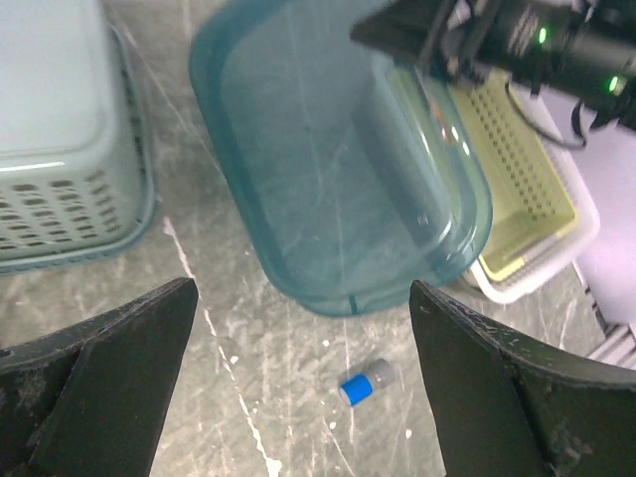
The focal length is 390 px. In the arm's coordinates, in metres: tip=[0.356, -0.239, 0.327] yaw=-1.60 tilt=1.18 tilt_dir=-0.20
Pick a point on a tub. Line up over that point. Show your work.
Tub: at (338, 160)
Where the gripper would land: (212, 329)
Gap right in the image ≈ 0.151 m
Gap up in the image ≈ 0.232 m
Image right, in the arm's axes = (cos(yaw), sin(yaw)) = (cos(-1.60), sin(-1.60)) = (-0.029, -1.000)
Image up, in the arm's axes = (-sin(yaw), cos(yaw)) = (1.000, -0.029)
Move = gap right × image right + gap up × image up = 0.151 × (-0.029, -1.000) + 0.232 × (1.000, -0.029) = (0.228, -0.158) m
Goal = tip + move = (0.356, -0.239) + (0.228, -0.158) = (0.584, -0.397) m
Length of the move = √(0.228² + (-0.158)²) = 0.277 m
Lined up before moving (within 0.02 m)? 0.277 ≥ 0.02, so no
